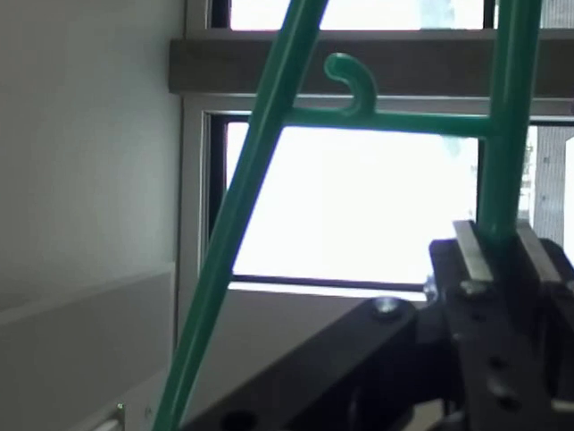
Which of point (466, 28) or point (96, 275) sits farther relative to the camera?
point (466, 28)

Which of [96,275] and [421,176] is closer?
[96,275]

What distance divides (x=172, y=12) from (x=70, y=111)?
110.3 centimetres

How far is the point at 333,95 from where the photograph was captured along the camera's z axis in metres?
3.28

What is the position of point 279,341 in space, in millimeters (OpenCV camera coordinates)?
(-29, 713, 3567)

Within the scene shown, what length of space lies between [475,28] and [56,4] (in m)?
2.20

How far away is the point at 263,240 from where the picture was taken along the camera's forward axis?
3.76 m

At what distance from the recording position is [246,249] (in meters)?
3.79

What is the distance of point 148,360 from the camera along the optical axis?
243.0 centimetres

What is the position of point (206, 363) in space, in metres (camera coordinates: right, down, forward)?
(-0.448, 0.851, 3.682)

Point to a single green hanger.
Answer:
[516,44]

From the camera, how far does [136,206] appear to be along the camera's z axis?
3173 mm

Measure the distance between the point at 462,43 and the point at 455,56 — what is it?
7.9cm

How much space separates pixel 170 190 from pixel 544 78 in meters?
2.12

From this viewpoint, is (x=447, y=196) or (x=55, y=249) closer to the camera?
(x=55, y=249)

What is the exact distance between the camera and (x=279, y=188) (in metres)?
3.72

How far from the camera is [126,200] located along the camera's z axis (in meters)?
3.09

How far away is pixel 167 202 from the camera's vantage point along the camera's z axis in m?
3.50
